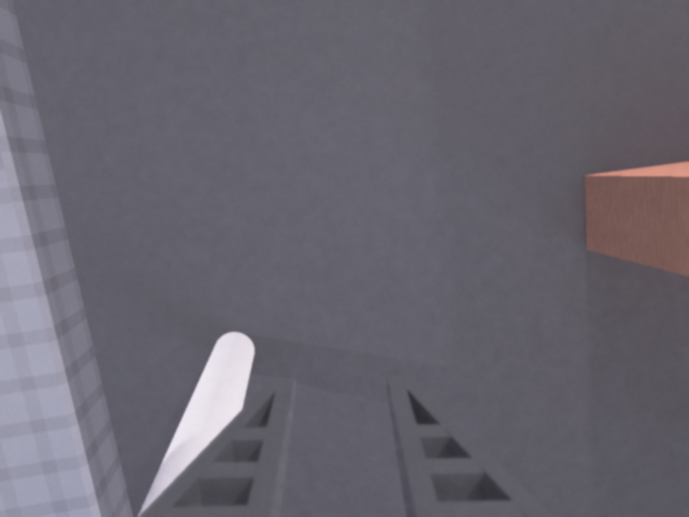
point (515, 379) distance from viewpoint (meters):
1.206
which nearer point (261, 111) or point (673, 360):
point (261, 111)
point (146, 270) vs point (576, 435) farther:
point (576, 435)
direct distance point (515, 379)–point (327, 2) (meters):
0.975
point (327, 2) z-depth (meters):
1.010
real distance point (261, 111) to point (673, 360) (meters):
1.191
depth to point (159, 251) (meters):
1.062
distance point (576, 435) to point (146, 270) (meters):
1.137
